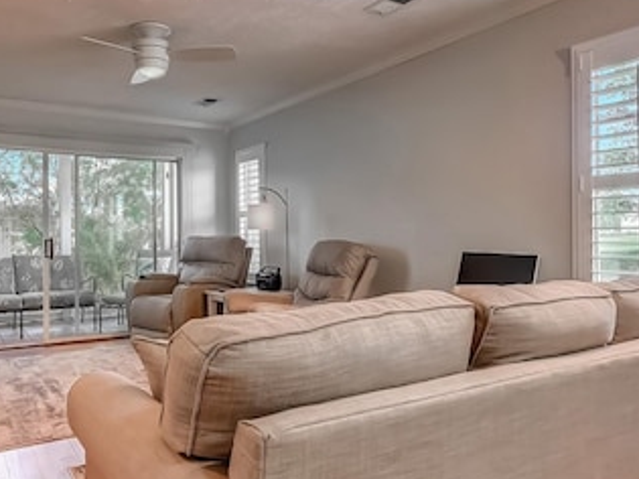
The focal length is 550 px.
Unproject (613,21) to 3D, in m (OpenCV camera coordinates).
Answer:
(1.44, -1.10, 3.04)

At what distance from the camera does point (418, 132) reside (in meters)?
4.04

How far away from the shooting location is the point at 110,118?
547 cm

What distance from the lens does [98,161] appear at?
548 cm

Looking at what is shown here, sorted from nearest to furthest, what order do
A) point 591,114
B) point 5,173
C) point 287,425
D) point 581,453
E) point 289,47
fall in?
point 287,425, point 581,453, point 591,114, point 289,47, point 5,173

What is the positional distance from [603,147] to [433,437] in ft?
7.95

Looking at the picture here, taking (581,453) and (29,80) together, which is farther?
(29,80)

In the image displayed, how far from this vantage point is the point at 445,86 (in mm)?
3839

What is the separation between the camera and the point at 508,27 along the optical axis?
347cm

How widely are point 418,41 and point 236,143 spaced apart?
9.39 ft

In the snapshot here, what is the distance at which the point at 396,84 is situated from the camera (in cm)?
422

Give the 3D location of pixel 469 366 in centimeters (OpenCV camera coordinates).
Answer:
(35, 31, 141)

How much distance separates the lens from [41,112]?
5.04 m

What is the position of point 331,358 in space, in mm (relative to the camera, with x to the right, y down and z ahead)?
(15, 228, 1073)

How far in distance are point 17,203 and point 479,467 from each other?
5.13 metres

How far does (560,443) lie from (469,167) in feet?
8.21

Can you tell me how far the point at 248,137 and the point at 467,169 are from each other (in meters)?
2.98

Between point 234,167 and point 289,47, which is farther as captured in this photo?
point 234,167

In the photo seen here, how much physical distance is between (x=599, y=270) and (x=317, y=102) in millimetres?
2820

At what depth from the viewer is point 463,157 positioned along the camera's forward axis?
3.73 m

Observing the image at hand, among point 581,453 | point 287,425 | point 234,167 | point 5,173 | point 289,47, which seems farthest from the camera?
point 234,167

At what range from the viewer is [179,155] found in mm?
5950

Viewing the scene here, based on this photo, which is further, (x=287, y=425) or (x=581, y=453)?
(x=581, y=453)
